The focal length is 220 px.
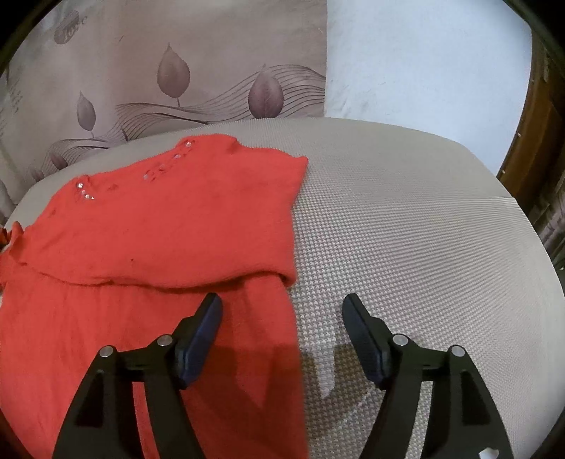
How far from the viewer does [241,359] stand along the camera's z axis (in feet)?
0.322

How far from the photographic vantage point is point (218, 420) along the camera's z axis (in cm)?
7.7

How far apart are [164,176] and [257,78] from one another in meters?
0.207

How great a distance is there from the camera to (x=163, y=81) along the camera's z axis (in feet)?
0.755

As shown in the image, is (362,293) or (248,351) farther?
(362,293)

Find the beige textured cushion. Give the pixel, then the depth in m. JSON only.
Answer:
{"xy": [406, 230], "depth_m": 0.164}

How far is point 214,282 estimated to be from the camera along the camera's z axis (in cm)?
12.2

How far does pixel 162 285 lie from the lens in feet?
0.396

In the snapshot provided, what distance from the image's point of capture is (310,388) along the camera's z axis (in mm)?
95

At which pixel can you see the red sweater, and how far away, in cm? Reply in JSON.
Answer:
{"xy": [170, 226], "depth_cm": 15.6}

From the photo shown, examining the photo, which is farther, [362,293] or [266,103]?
[266,103]

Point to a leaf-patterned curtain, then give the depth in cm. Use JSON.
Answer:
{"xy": [170, 74], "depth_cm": 22.4}

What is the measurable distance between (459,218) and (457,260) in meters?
0.064

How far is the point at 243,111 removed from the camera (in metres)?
0.309

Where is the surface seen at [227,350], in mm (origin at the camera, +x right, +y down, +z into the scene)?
(-28, 59, 102)

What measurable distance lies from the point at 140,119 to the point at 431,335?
0.465 m

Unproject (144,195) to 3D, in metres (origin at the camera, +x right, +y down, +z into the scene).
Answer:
(-0.137, -0.043, 0.185)

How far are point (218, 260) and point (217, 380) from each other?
0.235 ft

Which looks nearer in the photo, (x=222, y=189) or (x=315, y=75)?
(x=222, y=189)

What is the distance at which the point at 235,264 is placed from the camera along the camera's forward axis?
0.417 feet
